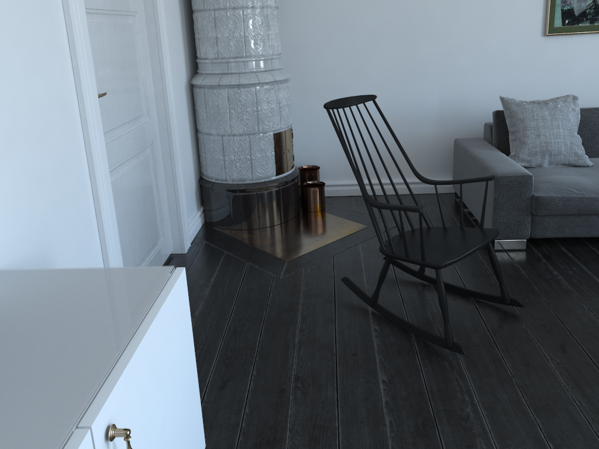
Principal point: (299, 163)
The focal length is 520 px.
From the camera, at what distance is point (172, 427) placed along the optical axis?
1293mm

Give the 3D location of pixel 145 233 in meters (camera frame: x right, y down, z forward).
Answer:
(-0.85, 0.39, 2.83)

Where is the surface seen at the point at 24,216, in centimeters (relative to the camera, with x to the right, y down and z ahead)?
(-88, 17, 164)

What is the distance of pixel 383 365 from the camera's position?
2.13m

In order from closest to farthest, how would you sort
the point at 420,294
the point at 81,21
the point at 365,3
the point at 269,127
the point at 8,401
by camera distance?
the point at 81,21 < the point at 420,294 < the point at 269,127 < the point at 365,3 < the point at 8,401

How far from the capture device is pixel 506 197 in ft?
9.88

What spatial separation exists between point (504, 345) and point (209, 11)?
2580 mm

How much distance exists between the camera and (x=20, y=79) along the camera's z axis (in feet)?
5.40

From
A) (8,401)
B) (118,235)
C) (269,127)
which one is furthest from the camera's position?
(8,401)

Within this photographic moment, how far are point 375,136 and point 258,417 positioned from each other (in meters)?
2.64

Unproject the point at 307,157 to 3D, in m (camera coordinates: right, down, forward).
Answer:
(0.07, -0.05, 4.21)

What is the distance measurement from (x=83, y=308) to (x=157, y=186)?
757cm

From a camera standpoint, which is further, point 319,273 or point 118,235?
point 319,273

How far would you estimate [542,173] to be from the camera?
329 cm

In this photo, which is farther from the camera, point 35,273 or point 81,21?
point 35,273

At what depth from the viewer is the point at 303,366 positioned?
7.05 feet

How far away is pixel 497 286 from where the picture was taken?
8.90ft

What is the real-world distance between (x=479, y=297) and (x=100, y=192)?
1863 mm

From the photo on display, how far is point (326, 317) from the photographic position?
8.21ft

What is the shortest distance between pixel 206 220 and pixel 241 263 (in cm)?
78

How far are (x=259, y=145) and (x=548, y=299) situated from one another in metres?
1.97

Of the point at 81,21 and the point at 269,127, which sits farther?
the point at 269,127

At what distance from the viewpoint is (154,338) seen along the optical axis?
119 cm
